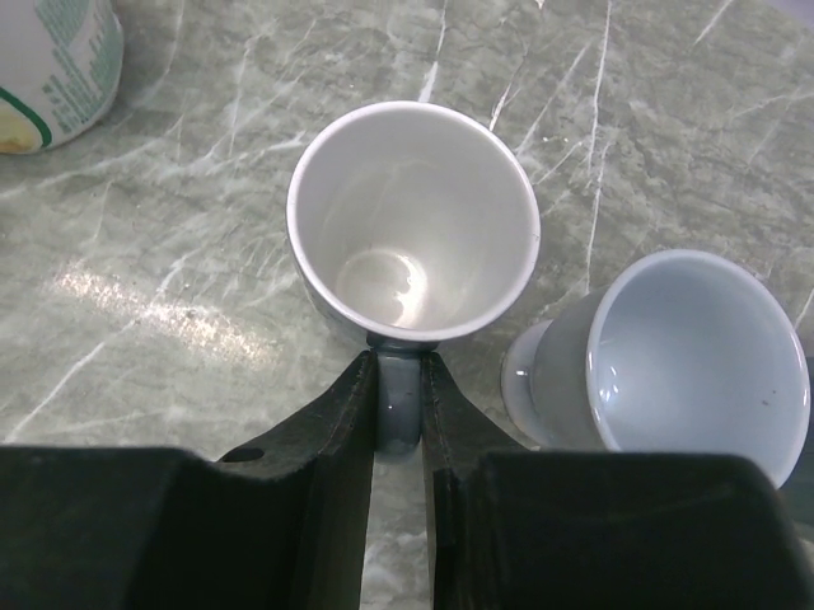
Which side should the white tub seen at x=51, y=64 be moved toward, right or left in this photo, to come in line with the gripper? -> right
Which horizontal direction in the frame should the gripper slide to line up with the pale cup seen at x=687, y=350? -> right
To reach the white tub seen at x=51, y=64, which way would the grey mug seen at x=407, y=229 need to slide across the image, right or left? -> left
